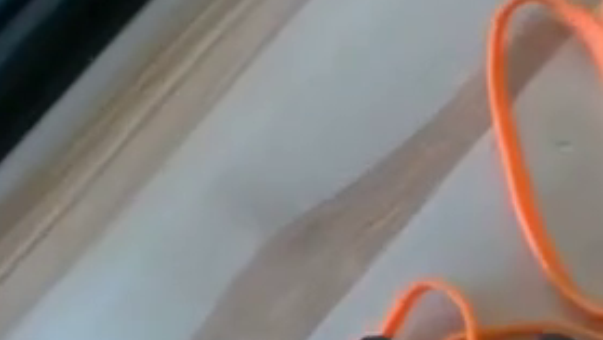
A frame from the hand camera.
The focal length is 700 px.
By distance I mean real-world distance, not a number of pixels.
pixel (383, 57) / pixel (128, 271) distance	8 cm.
viewer distance to pixel (31, 128)	19 cm.
camera range to pixel (383, 57)	17 cm.
pixel (76, 180) depth (from camera)	19 cm.
pixel (204, 5) distance to camera	19 cm.
pixel (76, 180) ↔ pixel (204, 5) distance	6 cm.
